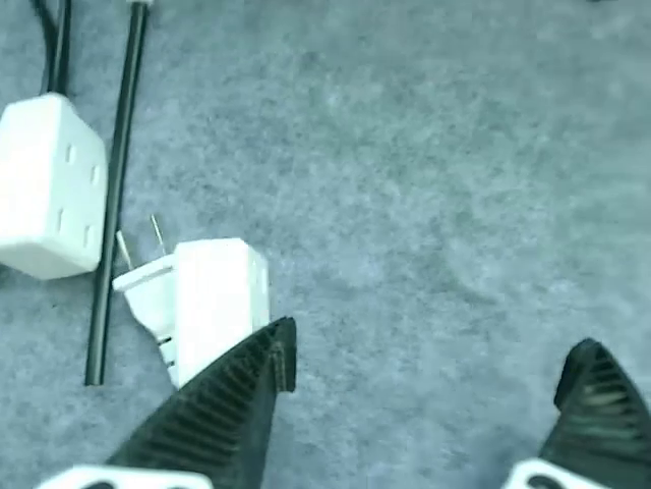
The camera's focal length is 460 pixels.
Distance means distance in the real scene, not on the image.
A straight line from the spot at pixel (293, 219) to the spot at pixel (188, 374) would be 5.6 cm long.
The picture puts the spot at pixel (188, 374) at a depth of 12.2 cm.
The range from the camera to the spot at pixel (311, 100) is 15.3 cm.
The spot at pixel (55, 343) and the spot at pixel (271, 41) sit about 12.7 cm from each other.
